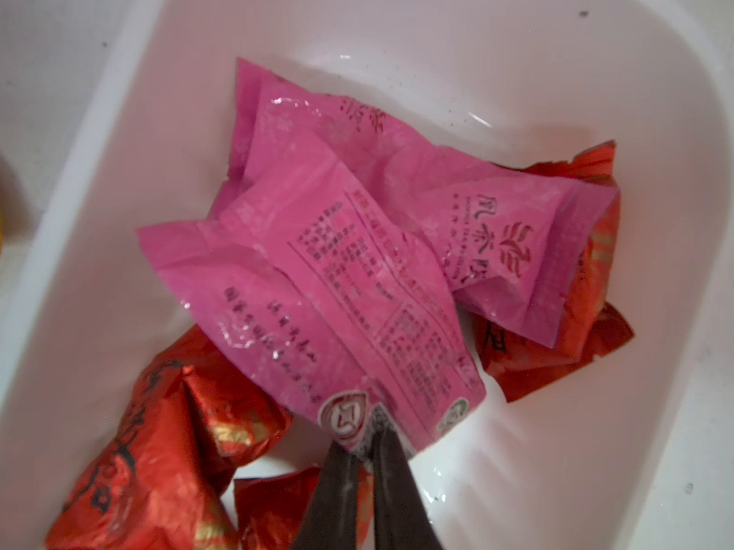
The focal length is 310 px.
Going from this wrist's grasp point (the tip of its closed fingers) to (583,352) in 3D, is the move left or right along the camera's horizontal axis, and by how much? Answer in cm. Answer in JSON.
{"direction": "right", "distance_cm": 7.3}

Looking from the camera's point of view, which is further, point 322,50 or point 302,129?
point 322,50

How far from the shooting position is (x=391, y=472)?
0.240 ft

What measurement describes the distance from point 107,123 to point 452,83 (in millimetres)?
118

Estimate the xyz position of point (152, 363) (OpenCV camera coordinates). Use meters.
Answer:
(-0.072, 0.028, 0.106)

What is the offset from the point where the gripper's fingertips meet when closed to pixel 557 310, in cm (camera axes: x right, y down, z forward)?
(6.0, -4.0, 0.4)

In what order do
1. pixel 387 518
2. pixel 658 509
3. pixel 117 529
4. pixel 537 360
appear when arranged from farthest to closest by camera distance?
pixel 658 509 → pixel 537 360 → pixel 117 529 → pixel 387 518

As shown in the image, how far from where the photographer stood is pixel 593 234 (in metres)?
0.098

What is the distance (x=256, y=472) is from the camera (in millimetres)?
135

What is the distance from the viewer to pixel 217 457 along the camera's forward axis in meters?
0.093

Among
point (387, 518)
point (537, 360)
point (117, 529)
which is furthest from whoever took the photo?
point (537, 360)

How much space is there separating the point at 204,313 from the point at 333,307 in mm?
31

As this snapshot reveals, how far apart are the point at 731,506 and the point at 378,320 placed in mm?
258

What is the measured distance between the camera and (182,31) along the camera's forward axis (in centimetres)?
7.8

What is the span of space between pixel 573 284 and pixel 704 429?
16.6 centimetres

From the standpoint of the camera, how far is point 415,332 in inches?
3.59

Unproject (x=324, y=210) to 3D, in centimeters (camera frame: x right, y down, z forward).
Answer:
(-1.2, -1.7, 8.5)

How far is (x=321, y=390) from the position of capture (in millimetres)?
79

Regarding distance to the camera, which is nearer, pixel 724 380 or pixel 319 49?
pixel 319 49

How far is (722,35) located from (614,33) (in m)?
0.130

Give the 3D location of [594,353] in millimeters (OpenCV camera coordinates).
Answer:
(80, 25, 105)

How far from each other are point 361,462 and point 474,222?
7.3 cm

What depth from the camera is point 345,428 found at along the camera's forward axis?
0.079 metres

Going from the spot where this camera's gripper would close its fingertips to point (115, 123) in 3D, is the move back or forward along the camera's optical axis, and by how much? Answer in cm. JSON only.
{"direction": "back", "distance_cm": 2.4}

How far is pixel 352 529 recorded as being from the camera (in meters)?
0.065

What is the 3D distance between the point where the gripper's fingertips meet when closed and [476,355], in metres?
0.070

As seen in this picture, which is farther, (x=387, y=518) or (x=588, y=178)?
(x=588, y=178)
